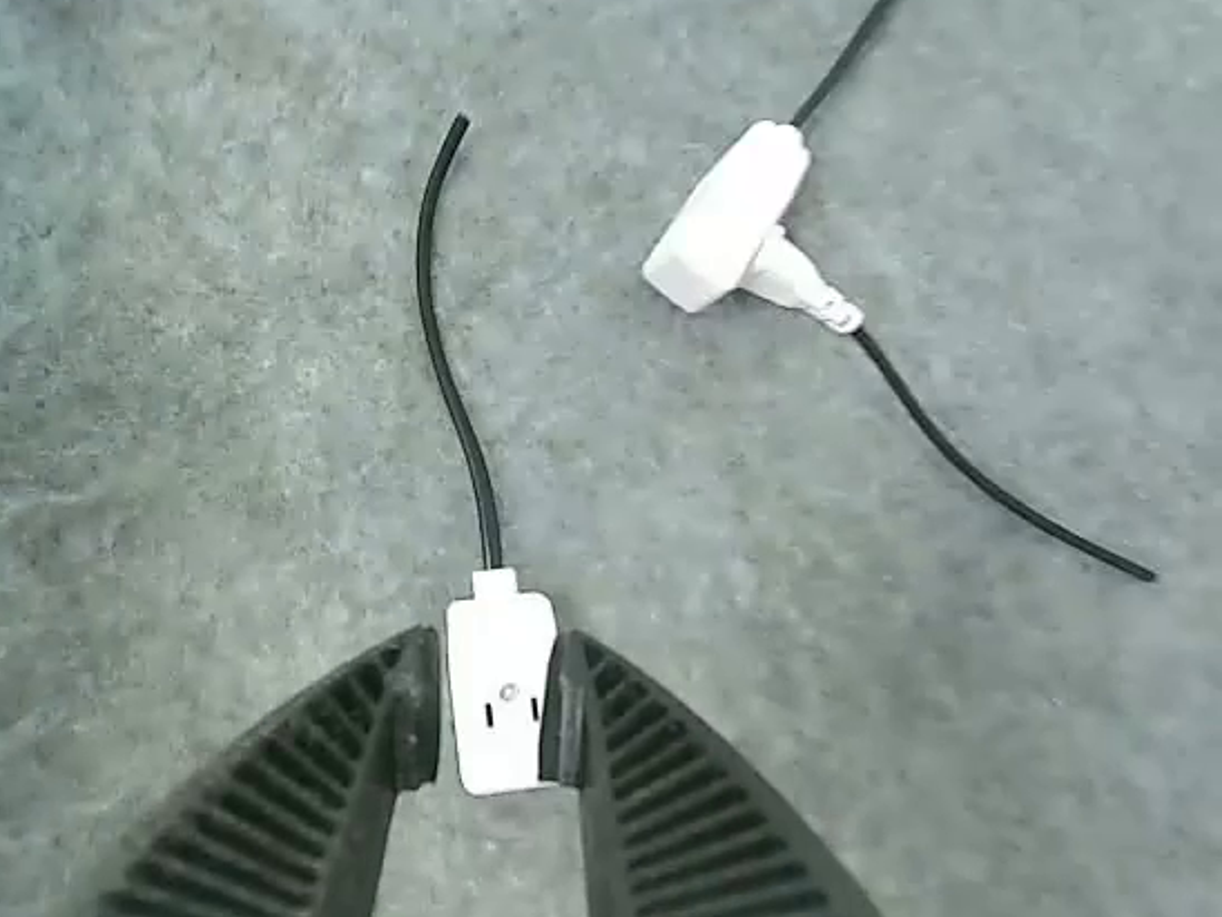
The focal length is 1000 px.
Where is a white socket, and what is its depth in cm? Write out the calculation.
Location: (502, 728)
Opposite edges: (501, 570), (501, 793)
Size in pixels = 793 - 570 = 223 px
Actual size ≈ 5.7 cm
Distance = focal length * actual size / size in pixels = 1000 * 5.7 / 223 = 25.6 cm
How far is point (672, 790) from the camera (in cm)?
10.3
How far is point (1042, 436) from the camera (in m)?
0.311
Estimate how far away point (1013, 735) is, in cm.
30.2
